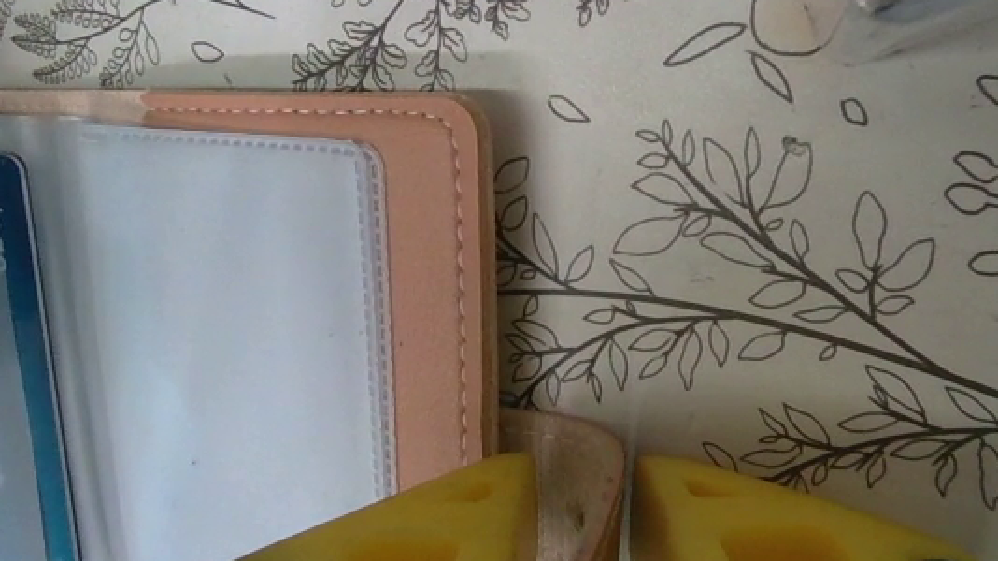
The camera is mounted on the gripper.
fingertip-to-card holder at pixel (x=436, y=287) distance: 3.3 centimeters
